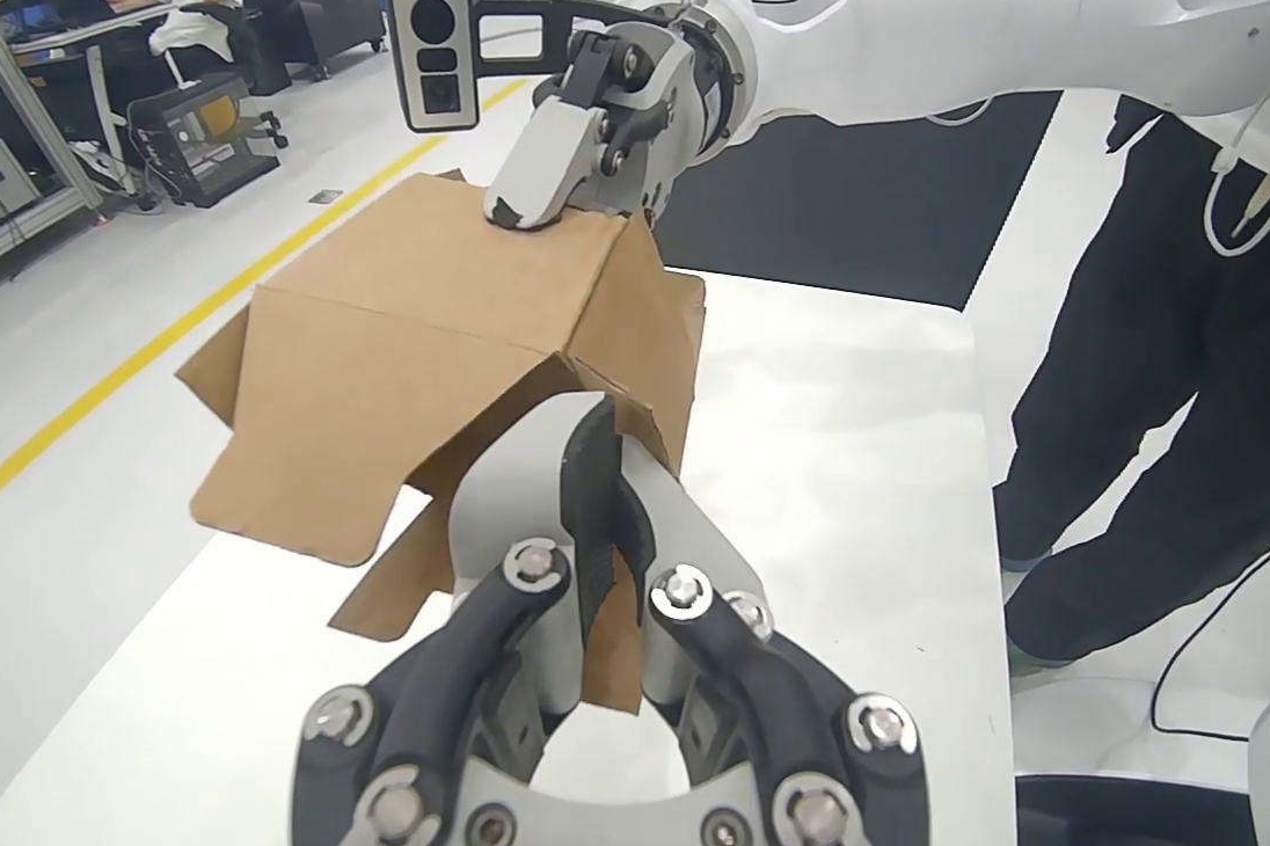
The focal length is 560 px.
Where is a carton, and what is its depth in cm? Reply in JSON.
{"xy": [365, 373], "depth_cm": 12.7}
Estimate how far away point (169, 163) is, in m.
2.262
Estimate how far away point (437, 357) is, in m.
0.131
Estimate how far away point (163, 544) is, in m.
1.249
